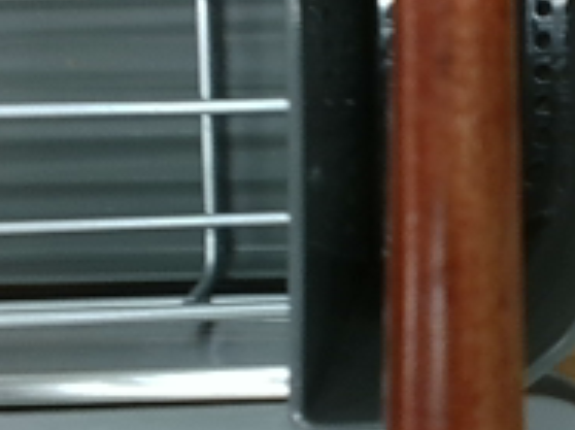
[request] Judging from the image, how far is the spot at (103, 239) from the spot at (187, 103)?
A: 13 millimetres
B: 48 millimetres
C: 25 millimetres
D: 7 millimetres
[reply] B
[request] Camera distance of the spot at (103, 239)?
A: 158 millimetres
B: 268 millimetres
[reply] B
[request] camera to the spot at (103, 230) distance pls
A: 126 millimetres
B: 254 millimetres
[reply] B
